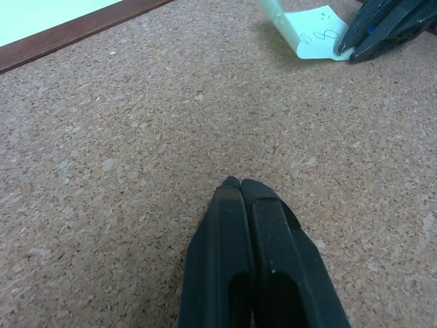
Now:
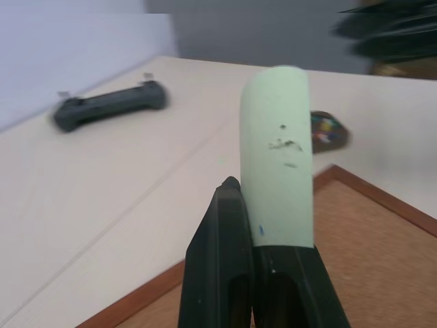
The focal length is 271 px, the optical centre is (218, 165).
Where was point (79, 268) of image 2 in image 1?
out of view
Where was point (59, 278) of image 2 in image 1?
out of view
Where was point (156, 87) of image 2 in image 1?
out of view
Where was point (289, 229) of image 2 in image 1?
moved
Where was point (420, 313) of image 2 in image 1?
[371, 68]
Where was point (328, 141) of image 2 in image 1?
out of view
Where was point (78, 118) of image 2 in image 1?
out of view
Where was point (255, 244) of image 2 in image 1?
on the gripper
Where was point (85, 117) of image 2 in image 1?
out of view
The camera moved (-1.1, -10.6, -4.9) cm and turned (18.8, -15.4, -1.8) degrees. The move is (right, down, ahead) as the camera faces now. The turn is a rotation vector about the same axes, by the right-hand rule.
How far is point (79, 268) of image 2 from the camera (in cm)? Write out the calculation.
Same point in image 1: out of view, so can't triangulate
Depth by eye ≈ 25.1 cm
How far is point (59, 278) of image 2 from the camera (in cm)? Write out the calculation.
Same point in image 1: out of view, so can't triangulate
Depth by eye ≈ 24.5 cm
